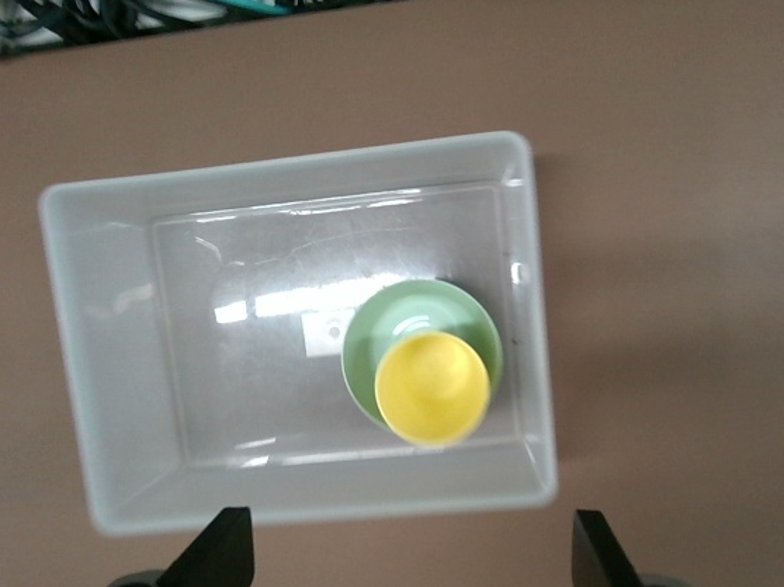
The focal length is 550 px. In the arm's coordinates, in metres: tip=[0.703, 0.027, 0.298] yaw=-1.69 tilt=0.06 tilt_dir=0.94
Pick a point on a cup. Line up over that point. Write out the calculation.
Cup: at (432, 388)
Where the gripper would land: (449, 411)
Error right in the image ~ -0.012 m
Error up in the image ~ 0.015 m
Image right, in the arm's axes = (cos(yaw), sin(yaw)) = (cos(-1.69), sin(-1.69)) = (-0.119, -0.993)
Image up, in the arm's axes = (-sin(yaw), cos(yaw)) = (0.993, -0.119)
Move = error right * image right + error up * image up = -0.012 * (-0.119, -0.993) + 0.015 * (0.993, -0.119) = (0.016, 0.010) m
Target = tip + move = (0.703, 0.027) + (0.016, 0.010) = (0.719, 0.037) m
Length of the move = sqrt(0.016**2 + 0.010**2) = 0.019 m
Lined up already (within 0.02 m)? 0.019 < 0.02, so yes
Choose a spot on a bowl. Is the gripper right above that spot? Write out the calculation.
Bowl: at (402, 316)
Where the gripper would land: (449, 411)
Error right in the image ~ -0.042 m
Error up in the image ~ 0.063 m
Image right, in the arm's axes = (cos(yaw), sin(yaw)) = (cos(-1.69), sin(-1.69)) = (-0.119, -0.993)
Image up, in the arm's axes = (-sin(yaw), cos(yaw)) = (0.993, -0.119)
Move = error right * image right + error up * image up = -0.042 * (-0.119, -0.993) + 0.063 * (0.993, -0.119) = (0.068, 0.034) m
Target = tip + move = (0.703, 0.027) + (0.068, 0.034) = (0.771, 0.061) m
Length of the move = sqrt(0.068**2 + 0.034**2) = 0.076 m
Lined up (within 0.02 m)? 0.076 >= 0.02, so no
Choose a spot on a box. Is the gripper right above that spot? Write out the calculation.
Box: at (77, 361)
Where the gripper would land: (449, 411)
Error right in the image ~ -0.254 m
Error up in the image ~ 0.038 m
Image right, in the arm's axes = (cos(yaw), sin(yaw)) = (cos(-1.69), sin(-1.69)) = (-0.119, -0.993)
Image up, in the arm's axes = (-sin(yaw), cos(yaw)) = (0.993, -0.119)
Move = error right * image right + error up * image up = -0.254 * (-0.119, -0.993) + 0.038 * (0.993, -0.119) = (0.068, 0.248) m
Target = tip + move = (0.703, 0.027) + (0.068, 0.248) = (0.771, 0.275) m
Length of the move = sqrt(0.068**2 + 0.248**2) = 0.257 m
Lined up (within 0.02 m)? 0.257 >= 0.02, so no
